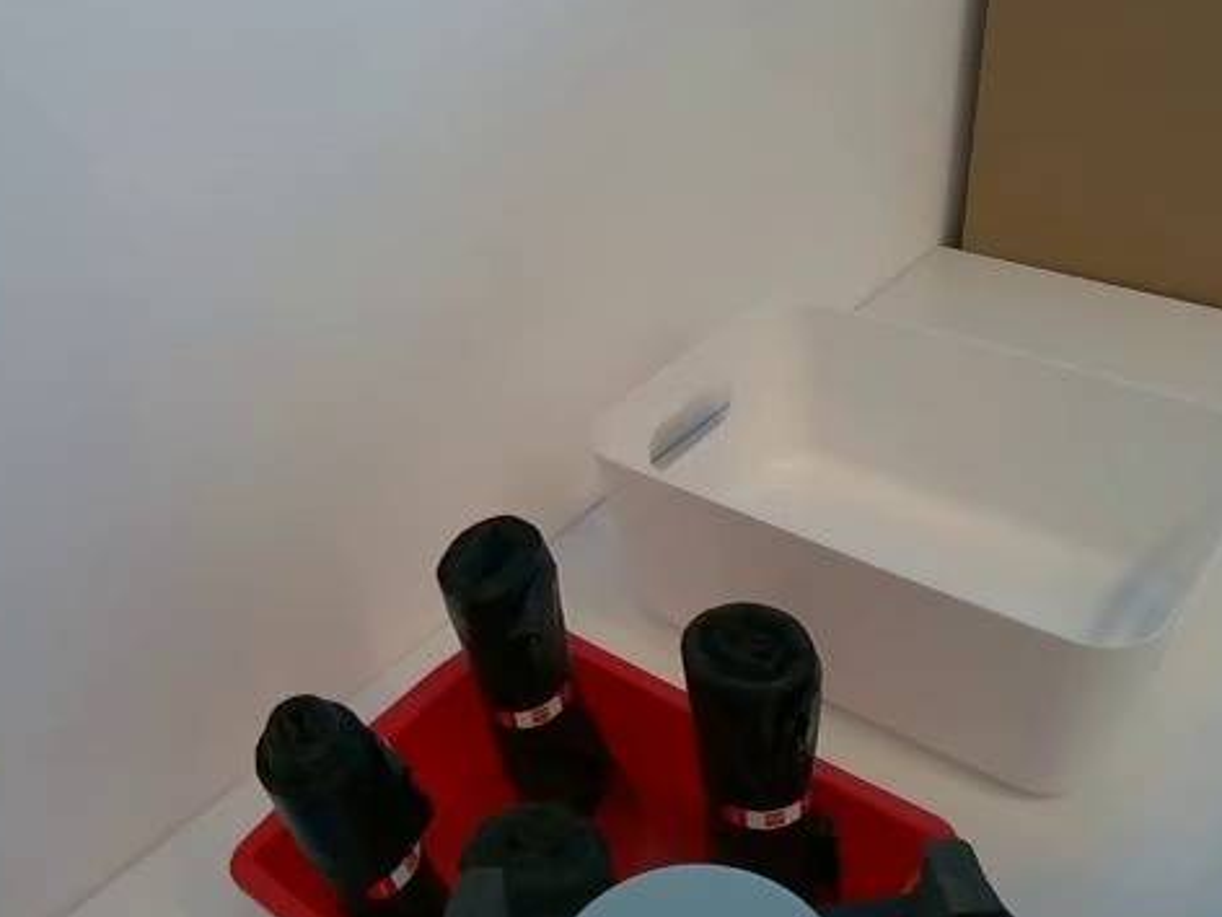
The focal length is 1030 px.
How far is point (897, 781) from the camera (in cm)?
49.8
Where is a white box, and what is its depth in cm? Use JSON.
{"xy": [987, 527], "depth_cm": 62.5}
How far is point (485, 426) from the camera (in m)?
0.577
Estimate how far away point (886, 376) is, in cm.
62.0
